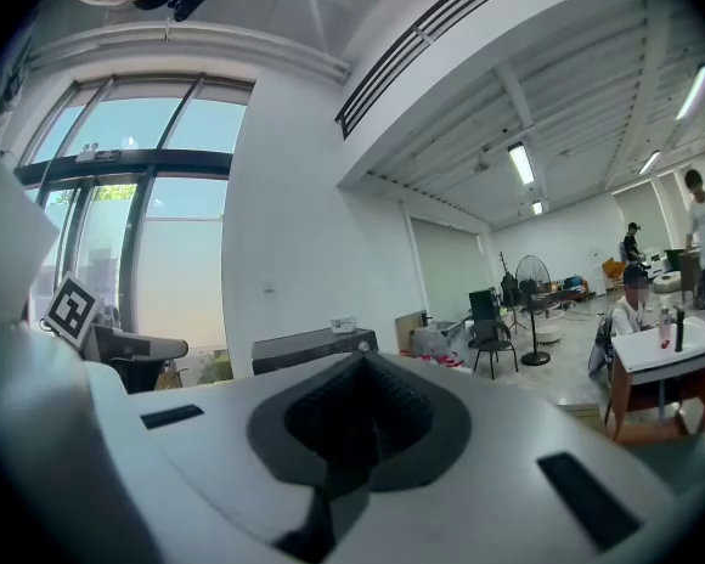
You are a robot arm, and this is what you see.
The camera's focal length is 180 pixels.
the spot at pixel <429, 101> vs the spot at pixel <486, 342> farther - the spot at pixel <486, 342>
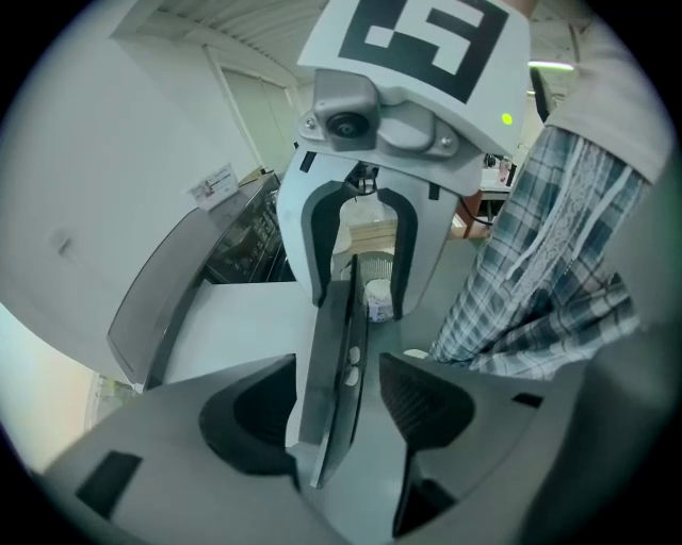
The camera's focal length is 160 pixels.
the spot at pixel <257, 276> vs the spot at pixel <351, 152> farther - the spot at pixel <257, 276>
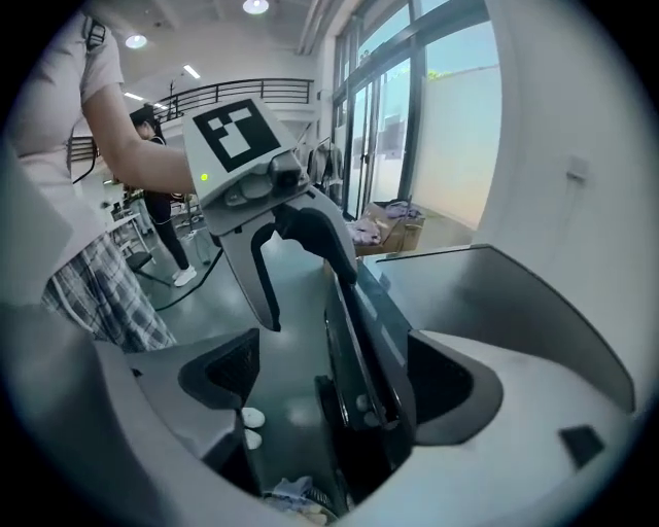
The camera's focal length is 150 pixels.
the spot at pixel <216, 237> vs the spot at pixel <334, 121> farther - the spot at pixel <334, 121>
